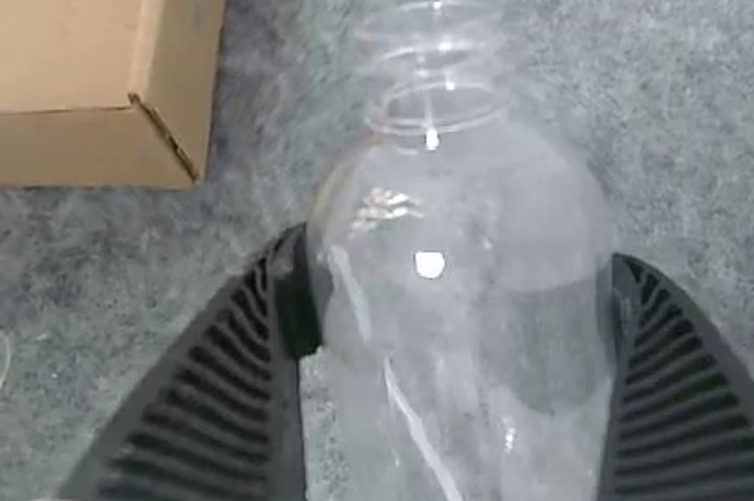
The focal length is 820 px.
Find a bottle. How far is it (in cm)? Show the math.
Position in the image: (460, 229)
Opposite edges: (315, 286), (610, 286)
Span in pixels = 610 - 315 = 295 px
Real span ≈ 4.5 cm
Depth = focal length * real span / span in pixels = 820 * 4.5 / 295 = 12.5 cm
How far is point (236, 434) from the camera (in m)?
0.09
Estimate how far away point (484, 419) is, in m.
0.13
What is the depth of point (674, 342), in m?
0.11
